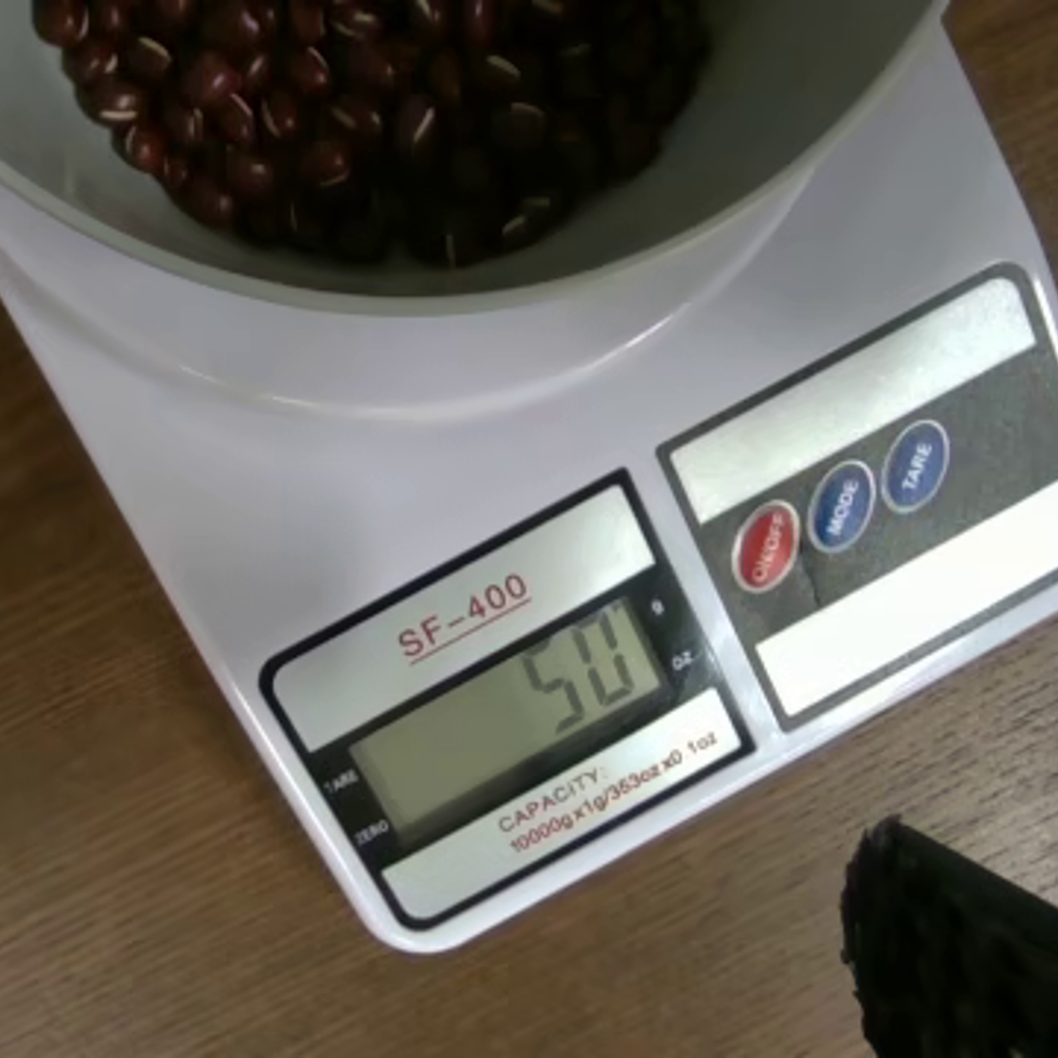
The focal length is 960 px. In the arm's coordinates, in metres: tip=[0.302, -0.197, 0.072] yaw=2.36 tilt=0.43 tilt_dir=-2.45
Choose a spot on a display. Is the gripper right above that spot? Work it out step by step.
Display: at (586, 674)
Where the gripper would land: (393, 727)
Offset right in the picture: about 0.033 m
Offset up in the picture: about 0.008 m
Picture right, in the arm's axes = (cos(yaw), sin(yaw)) = (cos(2.36), sin(2.36)) = (-0.710, 0.704)
Picture up, in the arm's axes = (-sin(yaw), cos(yaw)) = (-0.704, -0.710)
Move = offset right * picture right + offset up * picture up = 0.033 * (-0.710, 0.704) + 0.008 * (-0.704, -0.710) = (-0.029, 0.018) m
Target = tip + move = (0.302, -0.197) + (-0.029, 0.018) = (0.273, -0.179) m
Distance to move = sqrt((-0.029)^2 + 0.018^2) = 0.034 m
Lined up (within 0.02 m)? 0.034 >= 0.02, so no
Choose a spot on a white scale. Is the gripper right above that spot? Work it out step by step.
White scale: at (574, 542)
Where the gripper would land: (393, 727)
Offset right in the picture: about 0.029 m
Offset up in the picture: about 0.030 m
Picture right, in the arm's axes = (cos(yaw), sin(yaw)) = (cos(2.36), sin(2.36)) = (-0.710, 0.704)
Picture up, in the arm's axes = (-sin(yaw), cos(yaw)) = (-0.704, -0.710)
Move = offset right * picture right + offset up * picture up = 0.029 * (-0.710, 0.704) + 0.030 * (-0.704, -0.710) = (-0.042, -0.001) m
Target = tip + move = (0.302, -0.197) + (-0.042, -0.001) = (0.260, -0.198) m
Distance to move = sqrt((-0.042)^2 + (-0.001)^2) = 0.042 m
Lined up (within 0.02 m)? 0.042 >= 0.02, so no
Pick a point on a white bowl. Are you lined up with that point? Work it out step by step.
White bowl: at (809, 54)
Where the gripper would land: (393, 727)
Offset right in the picture: about 0.045 m
Offset up in the picture: about 0.087 m
Picture right, in the arm's axes = (cos(yaw), sin(yaw)) = (cos(2.36), sin(2.36)) = (-0.710, 0.704)
Picture up, in the arm's axes = (-sin(yaw), cos(yaw)) = (-0.704, -0.710)
Move = offset right * picture right + offset up * picture up = 0.045 * (-0.710, 0.704) + 0.087 * (-0.704, -0.710) = (-0.093, -0.030) m
Target = tip + move = (0.302, -0.197) + (-0.093, -0.030) = (0.209, -0.227) m
Distance to move = sqrt((-0.093)^2 + (-0.030)^2) = 0.098 m
Lined up (within 0.02 m)? 0.098 >= 0.02, so no
